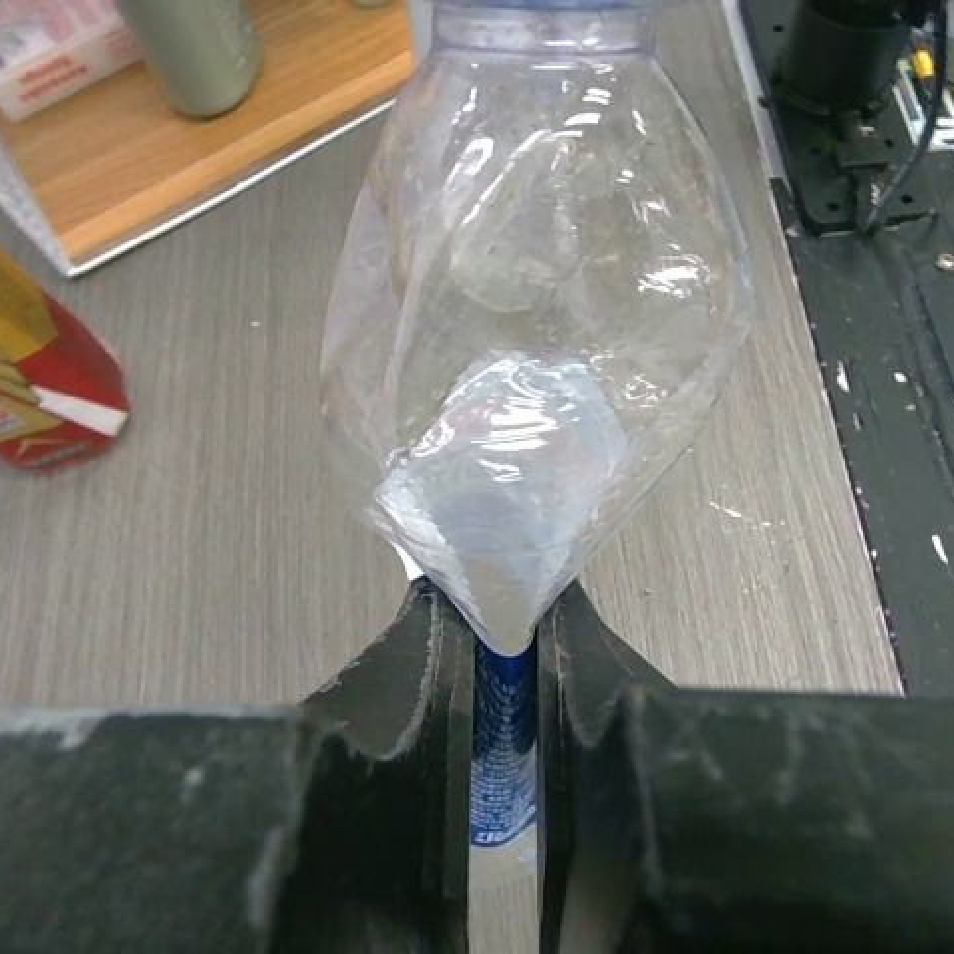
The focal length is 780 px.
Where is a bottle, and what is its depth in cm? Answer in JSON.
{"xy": [203, 48], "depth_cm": 42.8}
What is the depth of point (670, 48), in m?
0.484
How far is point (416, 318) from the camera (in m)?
0.096
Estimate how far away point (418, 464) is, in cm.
9.5
